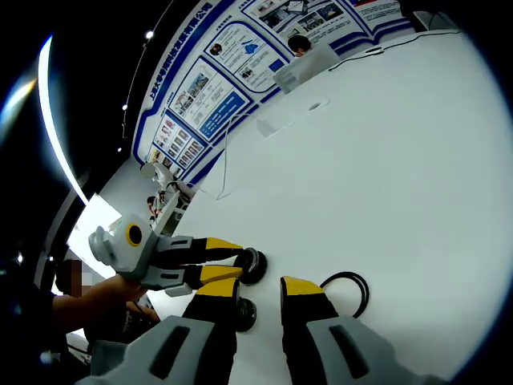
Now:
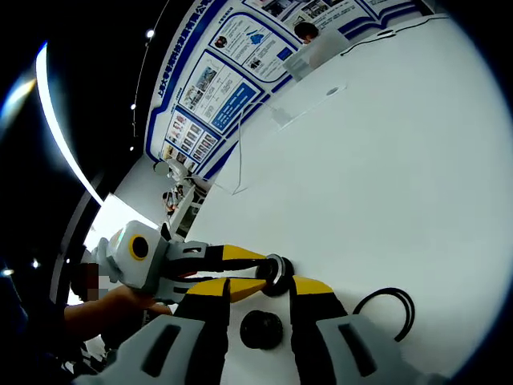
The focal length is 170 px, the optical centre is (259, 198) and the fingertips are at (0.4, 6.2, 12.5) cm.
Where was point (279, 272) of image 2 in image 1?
[253, 263]
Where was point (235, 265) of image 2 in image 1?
[217, 256]
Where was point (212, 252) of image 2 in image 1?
[197, 243]
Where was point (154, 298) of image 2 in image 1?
[142, 284]
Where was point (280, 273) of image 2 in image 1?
[254, 263]
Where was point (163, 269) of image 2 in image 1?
[152, 258]
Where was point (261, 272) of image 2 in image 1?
[239, 261]
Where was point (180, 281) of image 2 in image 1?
[167, 268]
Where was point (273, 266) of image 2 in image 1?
[249, 257]
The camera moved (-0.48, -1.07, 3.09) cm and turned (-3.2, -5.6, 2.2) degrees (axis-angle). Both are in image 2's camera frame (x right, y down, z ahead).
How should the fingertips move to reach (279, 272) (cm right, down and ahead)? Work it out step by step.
In image 1: (253, 263)
Lens distortion: too large to triangulate
Depth ≈ 14.8 cm
Right of the camera ≈ 1.8 cm
Down from the camera ≈ 7.0 cm
Offset = (right, down, depth) − fingertips = (1.8, 7.0, 14.8) − (0.4, 6.2, 12.5) = (1.4, 0.8, 2.3) cm
If I closed now, would that point be between the fingertips? no
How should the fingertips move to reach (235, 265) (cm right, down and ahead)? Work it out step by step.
In image 1: (217, 256)
Lens distortion: small
With the camera's turn undone = (217, 256) rotated by (3.2, 5.6, -2.2) degrees = (237, 246)
Disparity in y = 246 − 265 = -19 px
Pixels from centre = 246 − 198 = 48 px
Depth = (focal length × move down − pixels from centre × move ahead) ÷ disparity = (170 × (-1.07) − 48 × 3.09) ÷ (-19) = (-181.9 − 148.32) ÷ (-19) = -330.22 ÷ (-19) = 17.4 cm
Right of the camera ≈ -2.7 cm
Down from the camera ≈ 7.4 cm
Offset = (right, down, depth) − fingertips = (-2.7, 7.4, 17.4) − (0.4, 6.2, 12.5) = (-3.1, 1.2, 4.9) cm
If I closed now, would that point be between the fingertips? no
